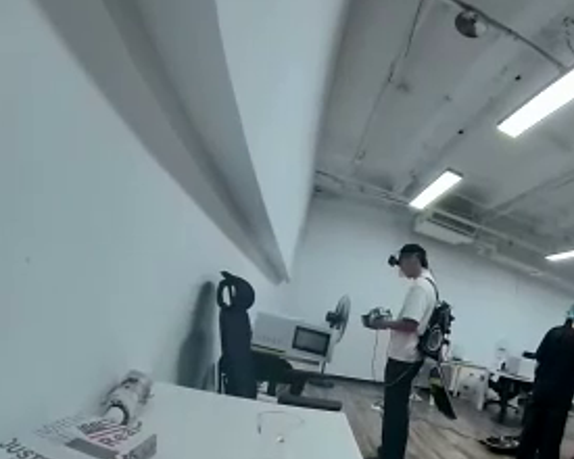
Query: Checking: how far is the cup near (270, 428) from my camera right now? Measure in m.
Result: 0.49 metres
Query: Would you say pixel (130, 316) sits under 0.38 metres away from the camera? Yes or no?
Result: No
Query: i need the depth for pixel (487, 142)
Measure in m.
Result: 3.20 metres
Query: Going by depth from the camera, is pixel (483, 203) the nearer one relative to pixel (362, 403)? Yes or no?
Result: No
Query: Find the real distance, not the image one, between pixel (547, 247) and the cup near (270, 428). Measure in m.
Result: 6.09 metres
